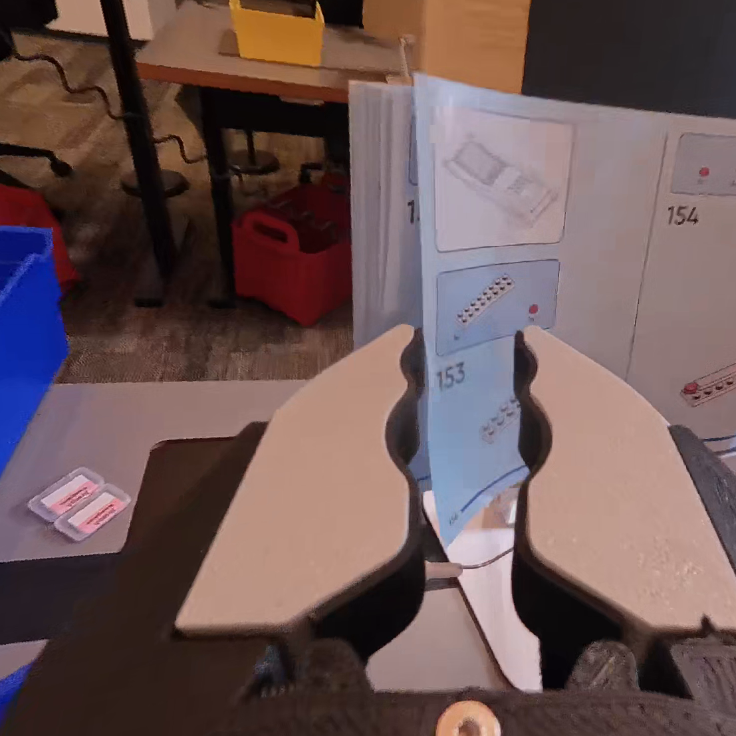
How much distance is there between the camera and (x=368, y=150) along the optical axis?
142 mm

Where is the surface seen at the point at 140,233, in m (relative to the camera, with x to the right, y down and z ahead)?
(-0.765, -0.480, 2.114)

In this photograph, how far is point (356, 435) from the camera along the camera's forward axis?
94 mm

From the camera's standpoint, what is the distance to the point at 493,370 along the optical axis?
0.169 metres

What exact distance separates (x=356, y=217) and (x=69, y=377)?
1546 millimetres

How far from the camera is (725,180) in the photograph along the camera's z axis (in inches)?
6.32

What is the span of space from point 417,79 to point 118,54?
1731 millimetres

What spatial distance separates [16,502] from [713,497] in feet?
1.338

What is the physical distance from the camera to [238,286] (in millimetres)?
1797

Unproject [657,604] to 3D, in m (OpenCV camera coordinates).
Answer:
(0.036, 0.029, 0.059)

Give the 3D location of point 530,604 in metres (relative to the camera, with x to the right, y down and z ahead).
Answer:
(0.023, 0.033, 0.071)

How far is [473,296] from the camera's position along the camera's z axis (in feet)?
0.512

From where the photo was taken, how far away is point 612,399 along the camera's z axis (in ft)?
0.306

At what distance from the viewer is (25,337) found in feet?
1.327

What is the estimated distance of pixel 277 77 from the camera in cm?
131.4
